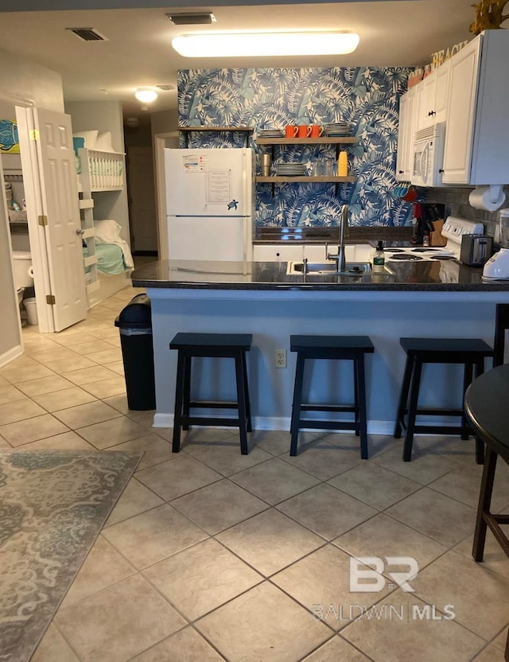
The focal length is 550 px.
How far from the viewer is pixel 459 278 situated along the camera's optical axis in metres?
2.90

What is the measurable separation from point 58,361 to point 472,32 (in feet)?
12.1

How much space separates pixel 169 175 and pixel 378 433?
2934 mm

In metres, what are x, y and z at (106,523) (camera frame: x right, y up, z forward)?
(-0.62, -0.80, 2.29)

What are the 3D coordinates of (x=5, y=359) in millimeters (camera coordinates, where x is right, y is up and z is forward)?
(-1992, -226, 4371)

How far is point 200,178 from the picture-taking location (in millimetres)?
4707

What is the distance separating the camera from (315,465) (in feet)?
9.03

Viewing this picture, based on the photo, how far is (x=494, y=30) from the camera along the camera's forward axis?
2922mm

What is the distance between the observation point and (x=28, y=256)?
211 inches

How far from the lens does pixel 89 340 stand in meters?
4.96

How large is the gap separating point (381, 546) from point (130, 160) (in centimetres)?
915

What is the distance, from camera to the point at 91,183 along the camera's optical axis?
630cm

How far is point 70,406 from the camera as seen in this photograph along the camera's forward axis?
3533 millimetres

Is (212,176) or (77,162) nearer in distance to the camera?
(212,176)

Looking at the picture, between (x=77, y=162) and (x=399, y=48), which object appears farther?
(x=77, y=162)

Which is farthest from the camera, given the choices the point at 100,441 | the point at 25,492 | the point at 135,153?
the point at 135,153

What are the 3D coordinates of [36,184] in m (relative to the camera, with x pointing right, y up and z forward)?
(-1.91, 1.28, 4.80)

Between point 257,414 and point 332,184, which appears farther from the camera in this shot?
point 332,184

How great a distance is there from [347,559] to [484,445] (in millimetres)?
1094

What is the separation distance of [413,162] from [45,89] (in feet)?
10.9

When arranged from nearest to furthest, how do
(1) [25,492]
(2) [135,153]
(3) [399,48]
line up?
(1) [25,492] < (3) [399,48] < (2) [135,153]

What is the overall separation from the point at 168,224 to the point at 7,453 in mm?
2567

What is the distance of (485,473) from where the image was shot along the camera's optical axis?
6.50ft
